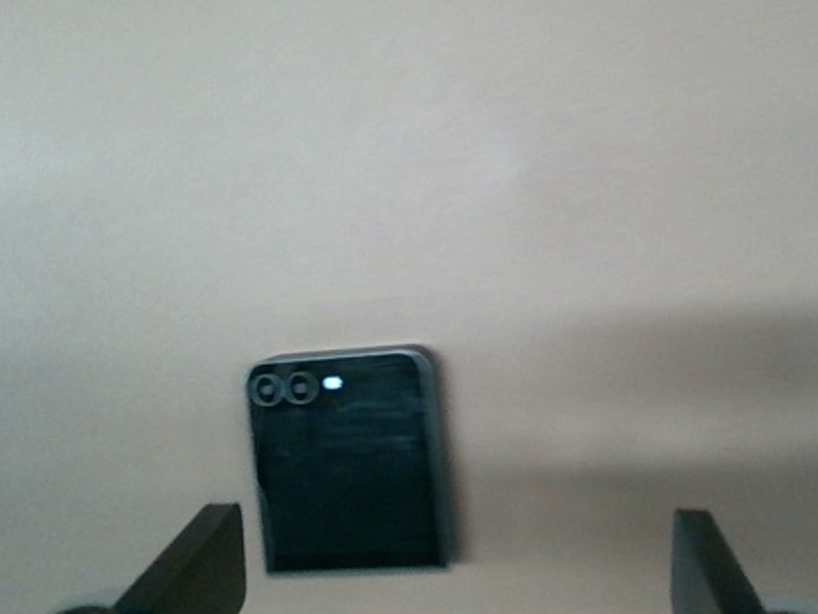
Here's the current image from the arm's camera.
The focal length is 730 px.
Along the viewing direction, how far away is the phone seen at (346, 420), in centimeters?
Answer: I'd estimate 27.7 centimeters.
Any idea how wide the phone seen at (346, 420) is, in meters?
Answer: My estimate is 0.075 meters.
